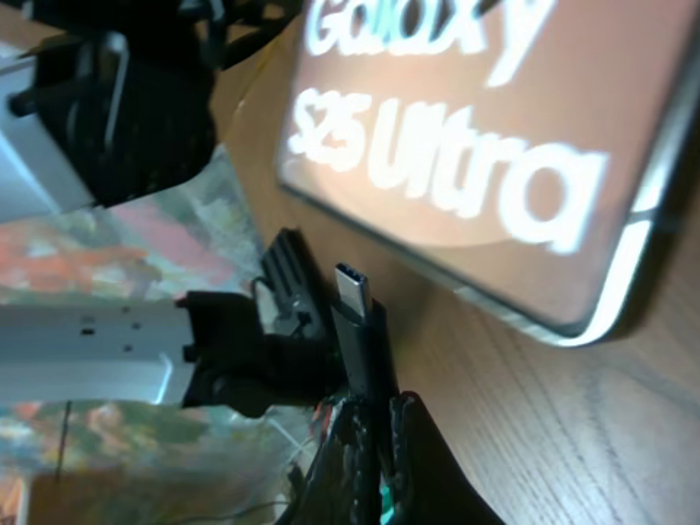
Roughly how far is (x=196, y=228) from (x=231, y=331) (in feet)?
2.226

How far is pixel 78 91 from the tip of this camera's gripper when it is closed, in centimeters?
17.0

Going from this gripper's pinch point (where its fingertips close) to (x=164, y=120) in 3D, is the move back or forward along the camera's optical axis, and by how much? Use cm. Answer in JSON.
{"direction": "forward", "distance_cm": 9.5}

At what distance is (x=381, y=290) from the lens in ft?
1.501

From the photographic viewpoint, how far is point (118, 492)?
1.507 m

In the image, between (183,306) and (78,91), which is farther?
(183,306)

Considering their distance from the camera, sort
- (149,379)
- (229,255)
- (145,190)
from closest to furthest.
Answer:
(145,190) → (149,379) → (229,255)

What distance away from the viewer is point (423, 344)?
403mm

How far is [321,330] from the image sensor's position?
0.467 metres

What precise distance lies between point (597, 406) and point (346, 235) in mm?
305

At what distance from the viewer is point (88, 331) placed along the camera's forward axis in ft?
1.043

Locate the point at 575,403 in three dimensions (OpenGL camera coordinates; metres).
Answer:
(0.145, -0.091, -0.299)

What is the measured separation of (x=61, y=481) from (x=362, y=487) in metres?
1.673

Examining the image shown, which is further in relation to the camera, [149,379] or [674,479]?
[149,379]

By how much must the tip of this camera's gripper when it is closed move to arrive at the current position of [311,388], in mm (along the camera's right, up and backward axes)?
(-37, -76, -323)

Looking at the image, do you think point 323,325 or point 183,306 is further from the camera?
point 323,325

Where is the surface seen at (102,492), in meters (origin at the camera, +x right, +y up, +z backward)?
(-0.761, -0.709, -1.480)

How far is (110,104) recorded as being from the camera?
0.184m

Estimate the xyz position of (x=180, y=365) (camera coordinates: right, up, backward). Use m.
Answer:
(-0.119, -0.072, -0.338)

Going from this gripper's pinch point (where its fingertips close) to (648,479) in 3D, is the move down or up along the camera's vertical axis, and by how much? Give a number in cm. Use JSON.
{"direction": "down", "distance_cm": 8.8}

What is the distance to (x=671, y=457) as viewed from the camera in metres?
0.253

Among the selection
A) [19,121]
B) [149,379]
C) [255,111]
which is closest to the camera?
[19,121]

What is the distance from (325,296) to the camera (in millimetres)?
508

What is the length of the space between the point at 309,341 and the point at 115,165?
279 mm

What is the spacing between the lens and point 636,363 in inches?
10.93

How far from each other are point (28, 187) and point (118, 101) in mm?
55

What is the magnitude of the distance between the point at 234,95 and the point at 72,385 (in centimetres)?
68.0
